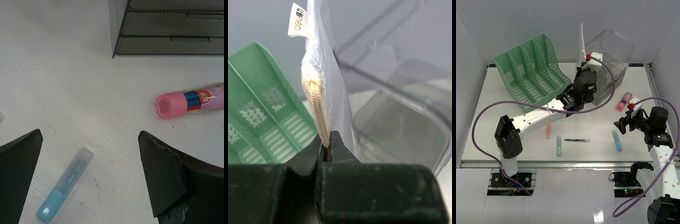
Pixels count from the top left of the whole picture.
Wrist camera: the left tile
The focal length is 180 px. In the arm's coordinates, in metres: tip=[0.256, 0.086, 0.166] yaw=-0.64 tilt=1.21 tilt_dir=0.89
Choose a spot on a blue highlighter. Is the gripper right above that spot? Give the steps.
Blue highlighter: pixel (65, 184)
Going straight down, the gripper lands at: (84, 154)
Error right in the picture ≈ -0.027 m
Error up in the picture ≈ -0.044 m
Picture right, in the arm's axes = (cos(yaw), sin(yaw)) = (cos(-0.64), sin(-0.64)) = (0.802, -0.597)
Picture up, in the arm's axes = (-sin(yaw), cos(yaw)) = (0.597, 0.802)
Move = error right × picture right + error up × picture up = -0.027 × (0.802, -0.597) + (-0.044) × (0.597, 0.802) = (-0.048, -0.019) m
New position = tip + move = (0.256, 0.086) + (-0.048, -0.019) = (0.208, 0.067) m
Distance to move = √((-0.048)² + (-0.019)²) = 0.052 m
Lined up (within 0.02 m)? 0.052 ≥ 0.02, so no
